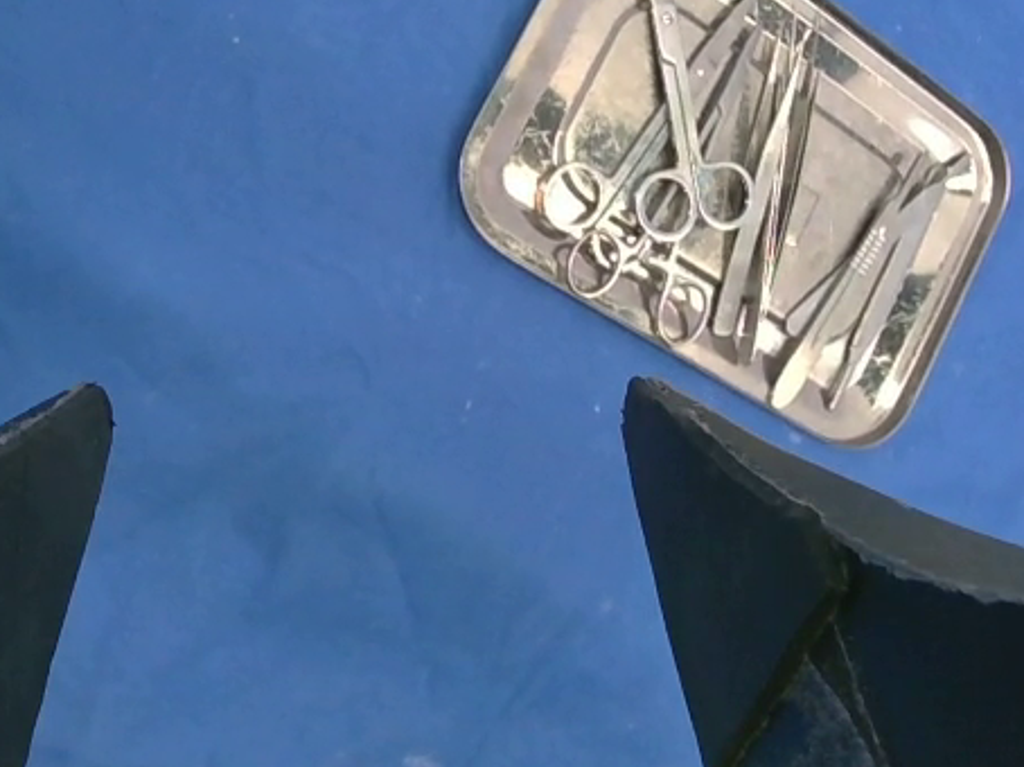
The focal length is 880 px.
(1) Test: the tray width greater than 7 cm? Write 1 for yes and 0 for no.
Solution: 1
(2) Could you estimate how far the tray is from the camera? Use a full sentence.
Solution: Relative to the camera, the tray sits at a depth of 35.1 cm.
